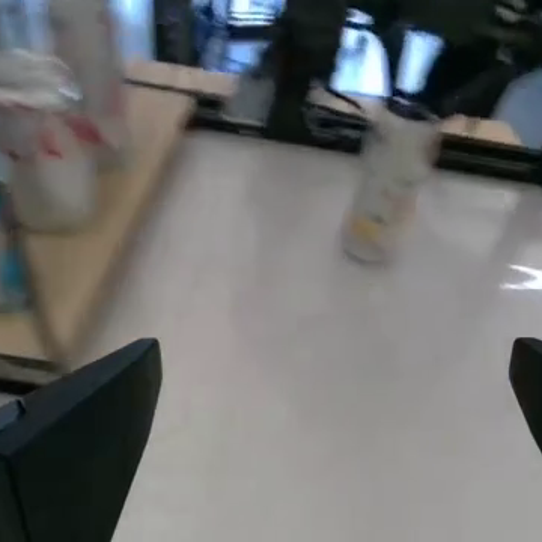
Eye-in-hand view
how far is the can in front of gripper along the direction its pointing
35.0 cm.
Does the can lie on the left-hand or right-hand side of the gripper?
Right.
